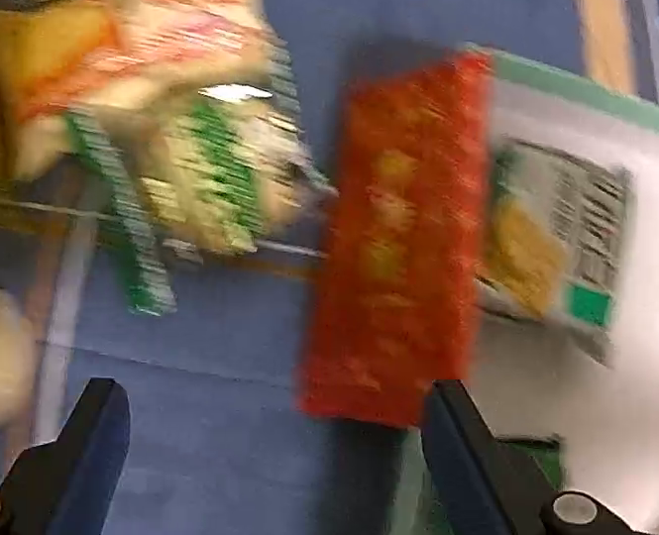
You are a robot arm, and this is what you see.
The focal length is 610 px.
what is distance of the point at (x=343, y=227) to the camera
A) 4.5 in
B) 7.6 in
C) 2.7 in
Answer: B
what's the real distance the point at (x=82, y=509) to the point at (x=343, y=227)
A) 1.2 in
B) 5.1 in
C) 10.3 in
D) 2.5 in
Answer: B
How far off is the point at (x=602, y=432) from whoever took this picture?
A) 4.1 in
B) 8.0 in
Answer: B
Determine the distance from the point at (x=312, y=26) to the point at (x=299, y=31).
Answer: 0.2 in
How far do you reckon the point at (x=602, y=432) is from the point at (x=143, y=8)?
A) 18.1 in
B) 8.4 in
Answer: B
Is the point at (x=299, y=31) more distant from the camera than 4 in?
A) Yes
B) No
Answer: A
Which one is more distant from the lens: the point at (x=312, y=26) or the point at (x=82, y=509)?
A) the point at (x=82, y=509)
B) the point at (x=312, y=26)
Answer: B
